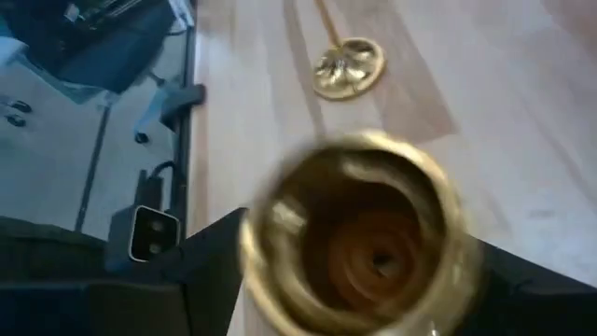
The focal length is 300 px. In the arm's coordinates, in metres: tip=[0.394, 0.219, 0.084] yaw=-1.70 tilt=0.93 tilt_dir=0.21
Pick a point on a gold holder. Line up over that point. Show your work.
Gold holder: at (349, 68)
Where the gripper would land: (382, 267)
Gap right in the picture ≈ -0.004 m
Gap up in the picture ≈ 0.158 m
Picture right, in the arm's axes = (cos(yaw), sin(yaw)) = (cos(-1.70), sin(-1.70)) = (-0.129, -0.992)
Picture up, in the arm's axes = (-sin(yaw), cos(yaw)) = (0.992, -0.129)
Move = gap right · picture right + gap up · picture up = -0.004 · (-0.129, -0.992) + 0.158 · (0.992, -0.129) = (0.157, -0.016) m
Goal = tip + move = (0.394, 0.219) + (0.157, -0.016) = (0.551, 0.203) m
Distance to move = √(0.157² + (-0.016)²) = 0.158 m
Lined up to begin with (within 0.02 m)? 0.158 ≥ 0.02, so no
